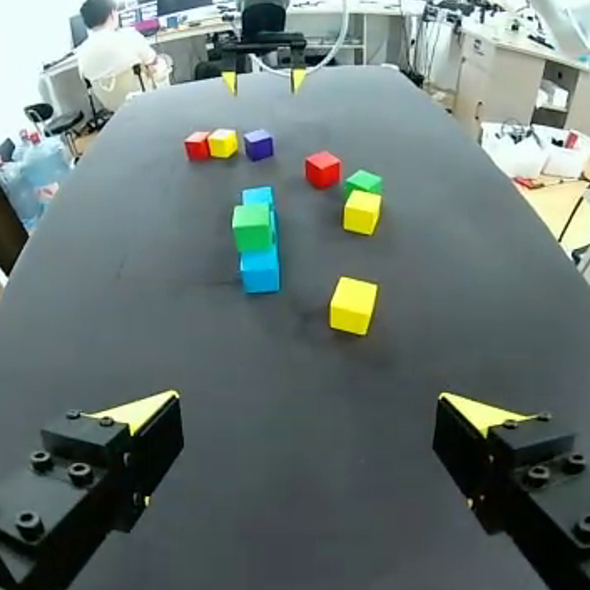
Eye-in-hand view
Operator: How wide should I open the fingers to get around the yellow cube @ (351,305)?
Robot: 3 centimeters
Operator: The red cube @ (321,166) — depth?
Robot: 40 centimeters
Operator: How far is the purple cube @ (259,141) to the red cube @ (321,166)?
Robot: 11 centimeters
